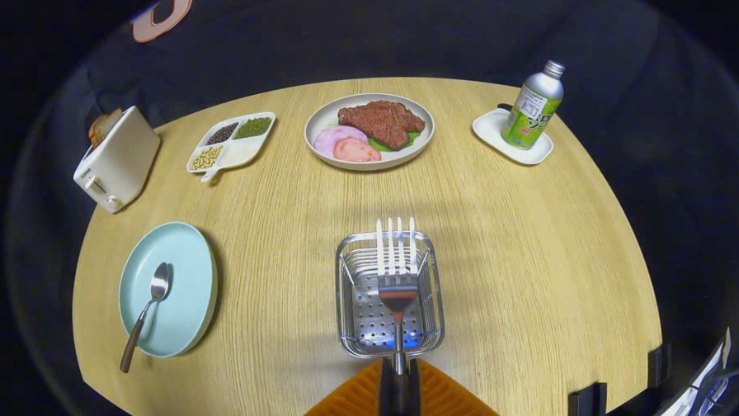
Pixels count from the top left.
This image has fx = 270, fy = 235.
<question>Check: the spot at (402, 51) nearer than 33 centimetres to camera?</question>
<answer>No.</answer>
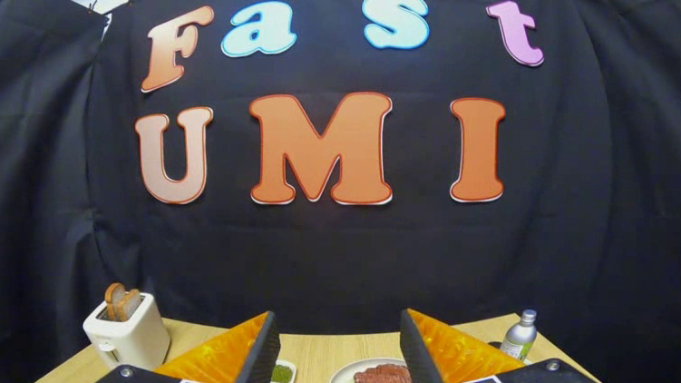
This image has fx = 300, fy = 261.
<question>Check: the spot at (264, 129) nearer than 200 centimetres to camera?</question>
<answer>Yes.</answer>
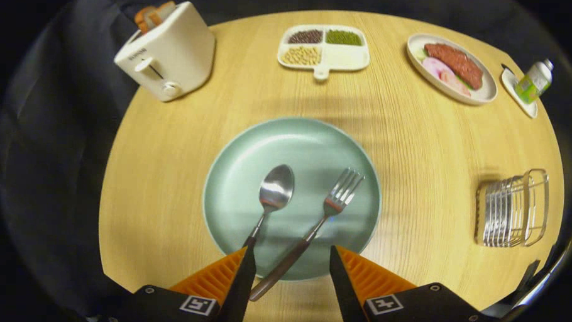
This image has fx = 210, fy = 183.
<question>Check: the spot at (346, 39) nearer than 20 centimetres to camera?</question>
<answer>No.</answer>
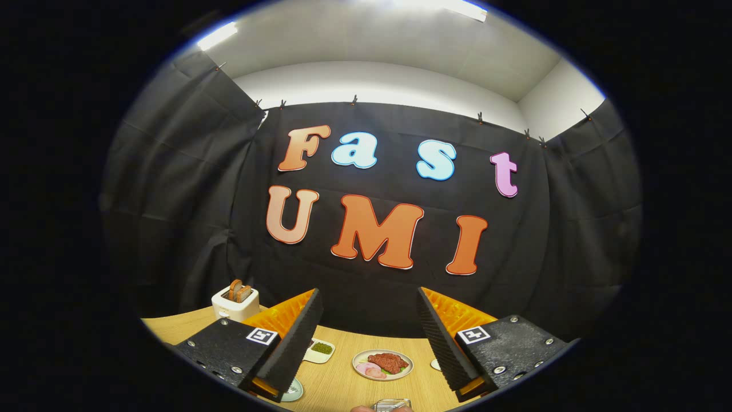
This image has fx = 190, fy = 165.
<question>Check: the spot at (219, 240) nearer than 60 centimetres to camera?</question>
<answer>No.</answer>
